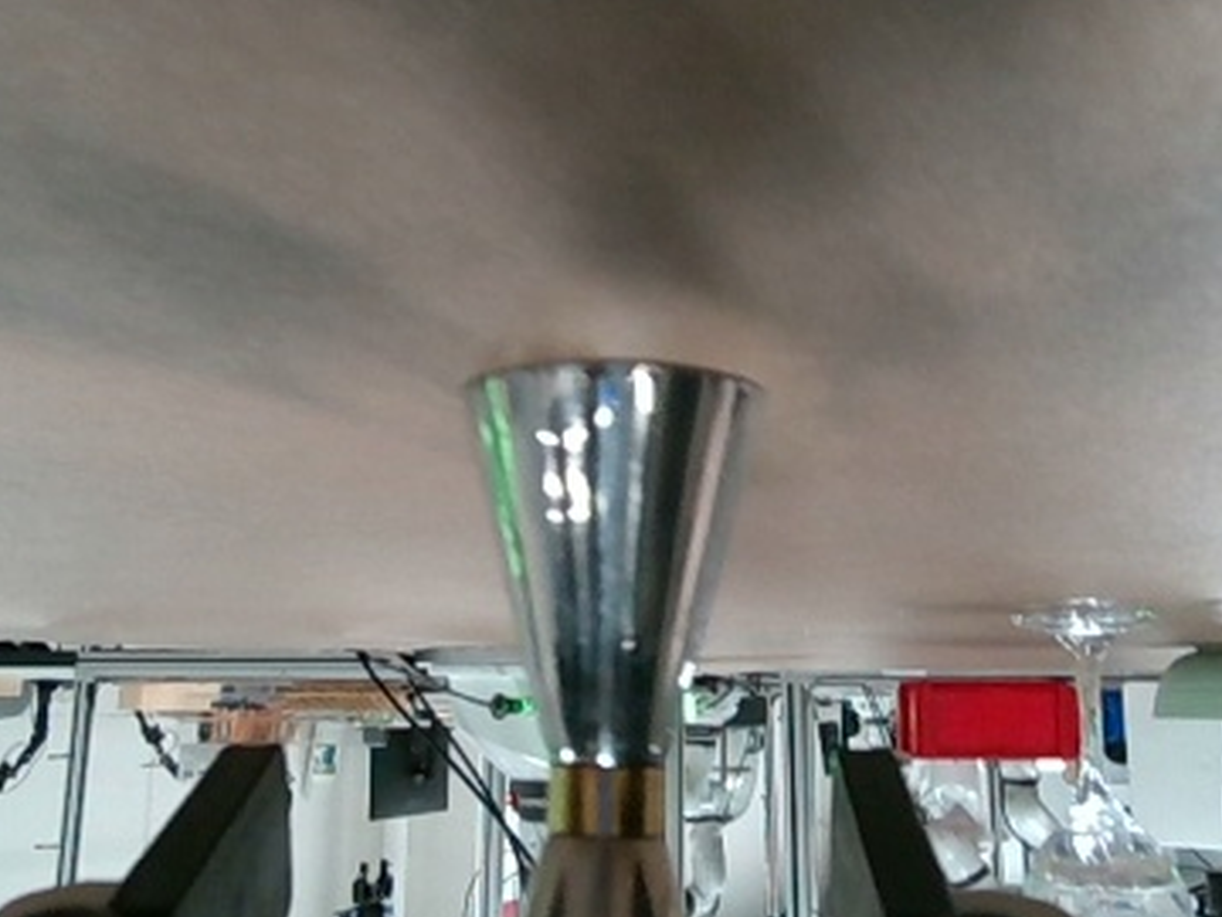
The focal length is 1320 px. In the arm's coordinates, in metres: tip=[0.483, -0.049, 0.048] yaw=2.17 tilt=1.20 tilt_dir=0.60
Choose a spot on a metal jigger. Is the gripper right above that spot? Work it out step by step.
Metal jigger: at (609, 453)
Spot straight below the gripper: (557, 403)
Offset right in the picture ≈ 0.008 m
Offset up in the picture ≈ 0.021 m (as if seen from straight overhead; perspective puts the point's pixel below the landing spot)
Picture right, in the arm's axes = (cos(yaw), sin(yaw)) = (cos(2.17), sin(2.17)) = (-0.564, 0.826)
Picture up, in the arm's axes = (-sin(yaw), cos(yaw)) = (-0.826, -0.564)
Move = offset right × picture right + offset up × picture up = 0.008 × (-0.564, 0.826) + 0.021 × (-0.826, -0.564) = (-0.022, -0.005) m
New position = tip + move = (0.483, -0.049) + (-0.022, -0.005) = (0.461, -0.054) m
Length of the move = √((-0.022)² + (-0.005)²) = 0.023 m
Lined up (within 0.02 m)? 0.023 ≥ 0.02, so no
